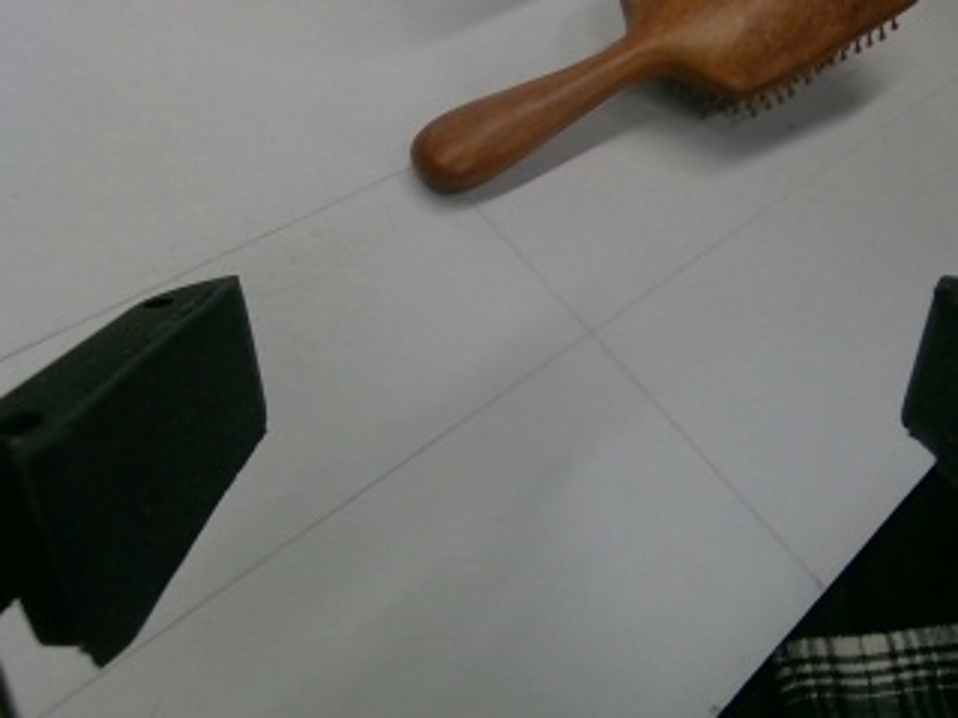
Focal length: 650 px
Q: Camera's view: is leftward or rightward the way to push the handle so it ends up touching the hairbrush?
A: rightward
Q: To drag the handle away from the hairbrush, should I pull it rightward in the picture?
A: no
